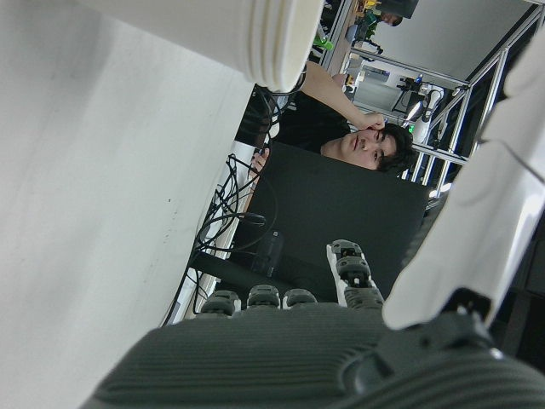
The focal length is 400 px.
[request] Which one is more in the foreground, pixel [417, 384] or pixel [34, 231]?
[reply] pixel [417, 384]
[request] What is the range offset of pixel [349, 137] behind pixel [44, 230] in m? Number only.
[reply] 1.194
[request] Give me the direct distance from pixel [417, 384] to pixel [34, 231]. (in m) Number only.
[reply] 0.211
